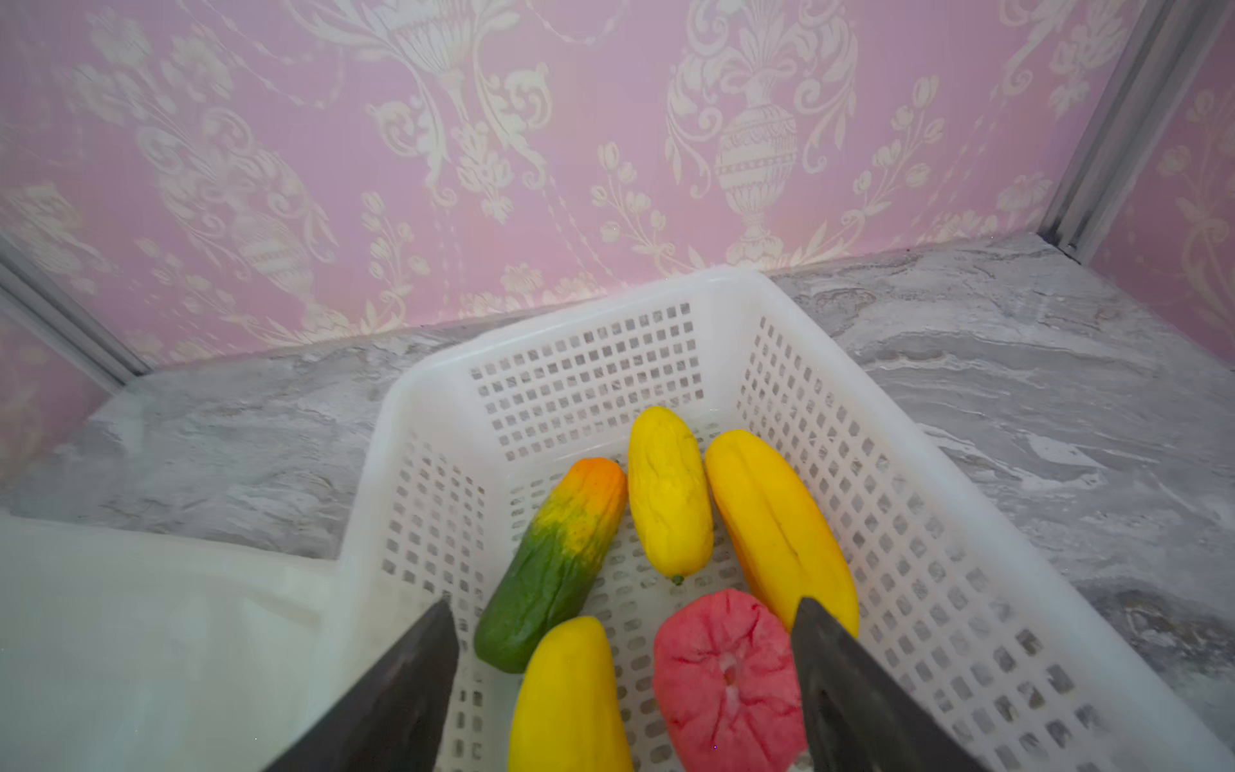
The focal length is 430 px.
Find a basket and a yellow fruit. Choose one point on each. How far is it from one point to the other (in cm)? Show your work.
Basket: pixel (979, 628), depth ≈ 16.5 cm
Yellow fruit: pixel (666, 478), depth ≈ 25.8 cm
Difference across the image ≈ 11.4 cm
Depth difference = 25.8 − 16.5 = 9.3 cm
Distance = √(difference across the image² + depth difference²) = √(11.4² + 9.3²) = 14.7 cm
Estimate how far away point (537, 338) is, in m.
0.305
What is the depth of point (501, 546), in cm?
30.3
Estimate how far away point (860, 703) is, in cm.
6.7
